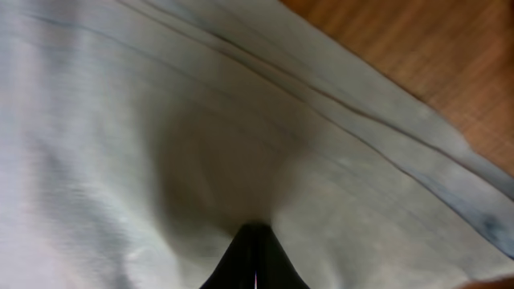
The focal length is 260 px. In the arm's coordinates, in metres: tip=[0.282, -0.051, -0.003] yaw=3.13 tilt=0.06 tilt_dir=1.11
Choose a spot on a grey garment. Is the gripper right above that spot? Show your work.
Grey garment: pixel (198, 120)
Where the gripper would land: (254, 225)
Offset right in the picture ≈ -0.017 m
Offset up in the picture ≈ 0.043 m
Picture right, in the arm's axes = (cos(yaw), sin(yaw)) = (cos(3.13), sin(3.13)) = (-1.000, 0.012)
Picture up, in the arm's axes = (-sin(yaw), cos(yaw)) = (-0.012, -1.000)
Move = offset right × picture right + offset up × picture up = -0.017 × (-1.000, 0.012) + 0.043 × (-0.012, -1.000) = (0.016, -0.043) m
Goal = tip + move = (0.282, -0.051) + (0.016, -0.043) = (0.298, -0.094) m
Distance to move = √(0.016² + (-0.043)²) = 0.046 m
Lined up (within 0.02 m)? 0.046 ≥ 0.02, so no
